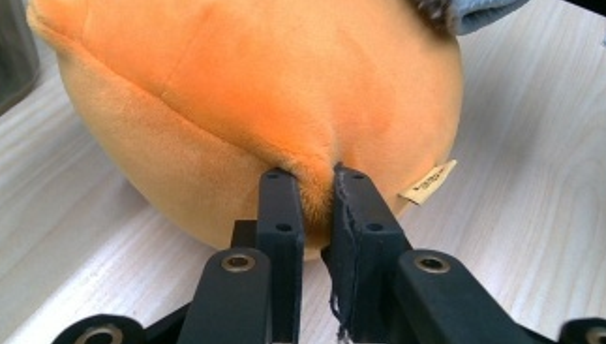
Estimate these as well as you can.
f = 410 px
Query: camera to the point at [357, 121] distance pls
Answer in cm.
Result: 9.9
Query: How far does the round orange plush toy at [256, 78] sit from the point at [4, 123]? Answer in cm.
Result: 16.0
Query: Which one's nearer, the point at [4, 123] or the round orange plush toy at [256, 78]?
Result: round orange plush toy at [256, 78]
